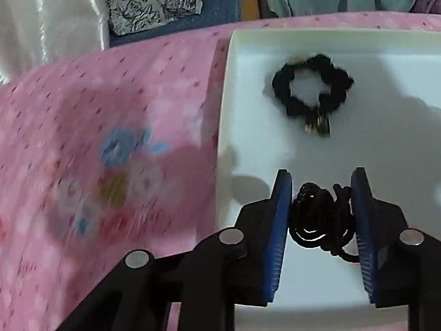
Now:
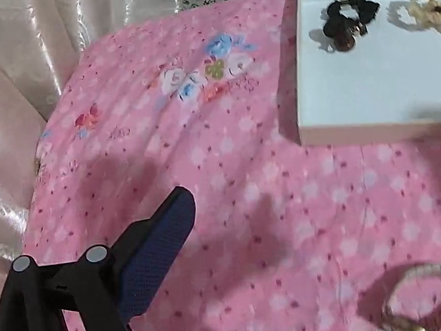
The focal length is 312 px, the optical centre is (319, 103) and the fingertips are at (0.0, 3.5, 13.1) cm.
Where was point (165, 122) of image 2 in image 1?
[68, 267]
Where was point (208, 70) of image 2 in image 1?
[105, 192]
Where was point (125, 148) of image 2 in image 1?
[38, 288]
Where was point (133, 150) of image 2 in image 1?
[46, 296]
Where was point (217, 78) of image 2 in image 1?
[118, 206]
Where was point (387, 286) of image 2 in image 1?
out of view
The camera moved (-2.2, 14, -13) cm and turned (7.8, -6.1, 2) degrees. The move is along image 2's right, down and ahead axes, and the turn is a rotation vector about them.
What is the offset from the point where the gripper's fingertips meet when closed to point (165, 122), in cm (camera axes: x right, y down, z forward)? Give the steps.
In image 1: (68, 267)
Lens distortion: too large to triangulate
Depth by eye ≈ 29.2 cm
Right of the camera ≈ -15.8 cm
Down from the camera ≈ 2.0 cm
Offset = (right, down, depth) − fingertips = (-15.8, 2.0, 29.2) − (0.0, 3.5, 13.1) = (-15.8, -1.5, 16.1) cm
Between the fingers? no
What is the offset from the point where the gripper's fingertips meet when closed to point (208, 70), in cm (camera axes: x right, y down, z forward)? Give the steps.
In image 1: (105, 192)
Lens distortion: too large to triangulate
Depth by eye ≈ 33.4 cm
Right of the camera ≈ -12.5 cm
Down from the camera ≈ -3.7 cm
Offset = (right, down, depth) − fingertips = (-12.5, -3.7, 33.4) − (0.0, 3.5, 13.1) = (-12.5, -7.2, 20.3) cm
Between the fingers? no
